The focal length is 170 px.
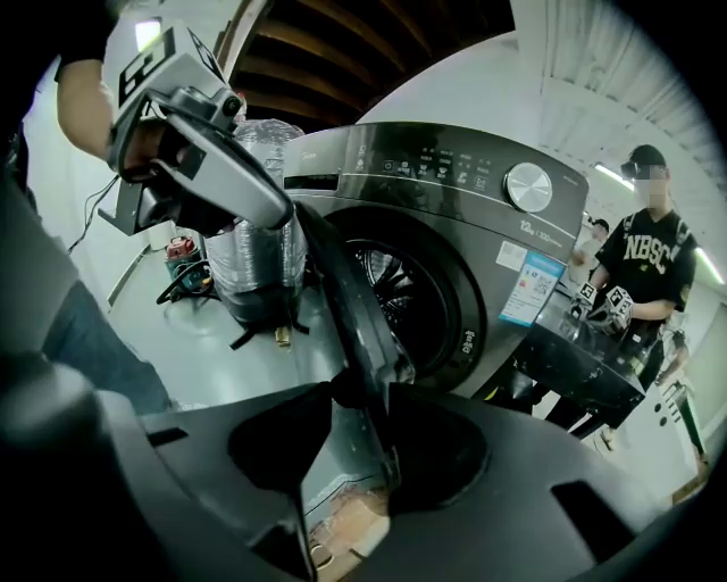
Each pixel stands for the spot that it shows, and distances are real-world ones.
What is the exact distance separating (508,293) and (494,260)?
5.4 cm

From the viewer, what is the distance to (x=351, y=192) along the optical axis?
0.871 ft

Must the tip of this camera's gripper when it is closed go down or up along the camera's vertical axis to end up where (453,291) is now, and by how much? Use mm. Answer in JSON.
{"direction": "up", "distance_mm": 62}

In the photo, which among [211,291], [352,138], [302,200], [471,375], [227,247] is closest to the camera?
[352,138]

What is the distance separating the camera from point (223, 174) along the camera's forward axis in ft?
0.237

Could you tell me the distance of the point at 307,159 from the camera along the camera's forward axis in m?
0.287

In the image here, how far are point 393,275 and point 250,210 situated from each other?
0.879ft

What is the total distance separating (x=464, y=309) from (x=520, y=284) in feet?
0.312

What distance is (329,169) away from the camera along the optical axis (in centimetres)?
26.9

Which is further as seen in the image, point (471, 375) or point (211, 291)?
point (211, 291)

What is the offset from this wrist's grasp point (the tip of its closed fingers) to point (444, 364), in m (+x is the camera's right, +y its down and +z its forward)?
(0.171, 0.084, 0.214)

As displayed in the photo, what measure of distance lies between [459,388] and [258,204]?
1.436 ft

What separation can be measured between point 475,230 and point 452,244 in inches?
1.47

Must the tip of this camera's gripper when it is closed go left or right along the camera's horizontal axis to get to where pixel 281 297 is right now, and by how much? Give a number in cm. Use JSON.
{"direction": "left", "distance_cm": 46.4}

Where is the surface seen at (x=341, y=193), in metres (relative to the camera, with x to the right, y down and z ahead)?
(-0.041, -0.184, 0.277)

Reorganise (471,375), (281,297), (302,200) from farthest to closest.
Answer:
1. (281,297)
2. (302,200)
3. (471,375)

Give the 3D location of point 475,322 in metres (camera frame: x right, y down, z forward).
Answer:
(0.183, 0.041, 0.253)

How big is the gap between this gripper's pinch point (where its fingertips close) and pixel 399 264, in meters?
0.232

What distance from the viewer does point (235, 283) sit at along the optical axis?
751 millimetres

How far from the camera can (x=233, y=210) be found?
87 mm

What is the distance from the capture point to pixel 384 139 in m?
0.204

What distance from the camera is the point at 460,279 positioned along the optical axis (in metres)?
0.239

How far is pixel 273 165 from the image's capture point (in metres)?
0.620

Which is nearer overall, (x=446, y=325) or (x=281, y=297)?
(x=446, y=325)

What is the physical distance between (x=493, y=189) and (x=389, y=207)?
0.491 feet

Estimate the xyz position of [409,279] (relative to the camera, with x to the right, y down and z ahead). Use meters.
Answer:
(0.084, -0.034, 0.314)

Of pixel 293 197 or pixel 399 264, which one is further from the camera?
pixel 293 197
